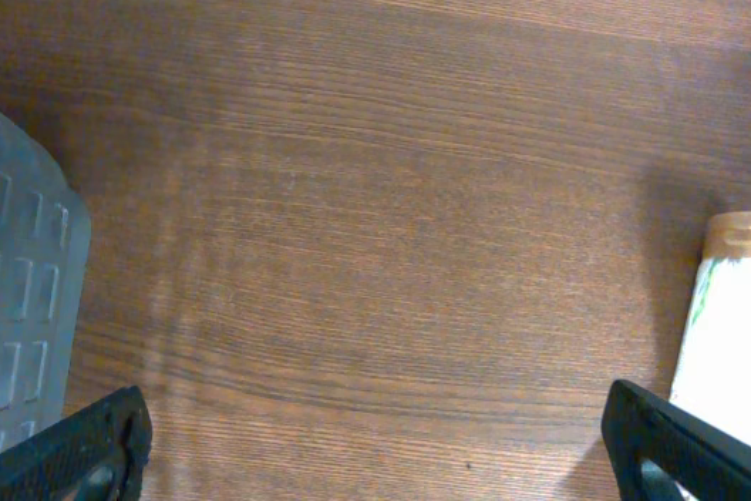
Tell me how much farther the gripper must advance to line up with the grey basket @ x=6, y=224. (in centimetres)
11.2 cm.
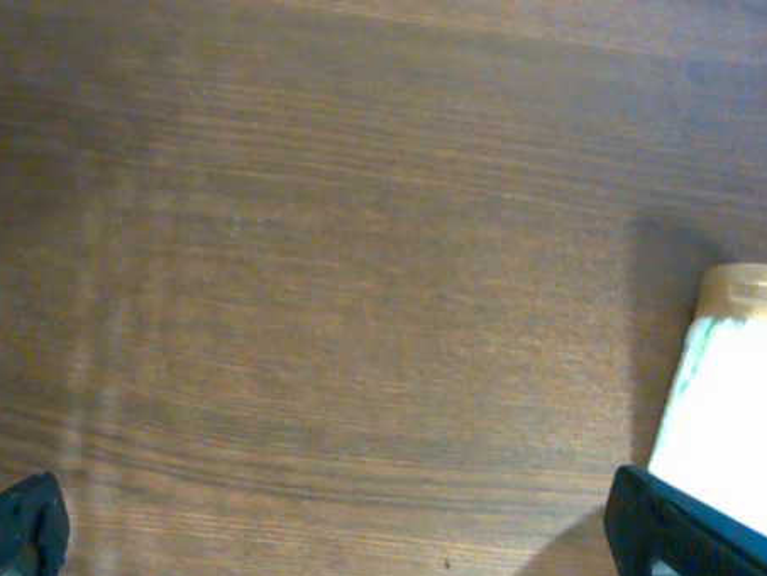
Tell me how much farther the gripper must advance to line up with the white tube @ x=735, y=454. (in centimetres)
12.5 cm.
